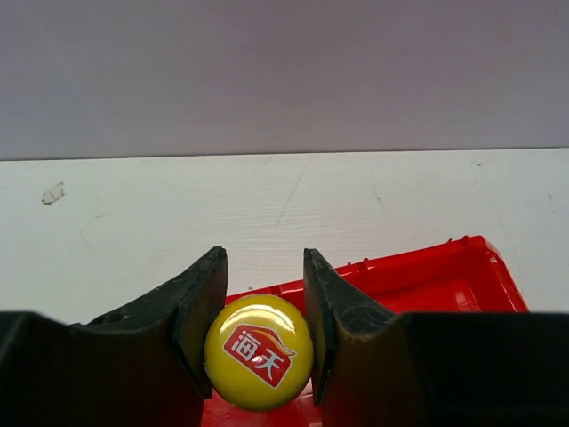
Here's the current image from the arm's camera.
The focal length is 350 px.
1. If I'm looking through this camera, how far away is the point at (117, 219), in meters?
About 0.392 m
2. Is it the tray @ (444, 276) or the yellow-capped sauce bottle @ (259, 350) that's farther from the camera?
The tray
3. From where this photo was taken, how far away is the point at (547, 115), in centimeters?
About 37.6 cm
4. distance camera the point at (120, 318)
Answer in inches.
About 2.9 in
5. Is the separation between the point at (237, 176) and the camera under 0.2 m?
Nope
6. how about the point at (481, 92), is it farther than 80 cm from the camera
Nope
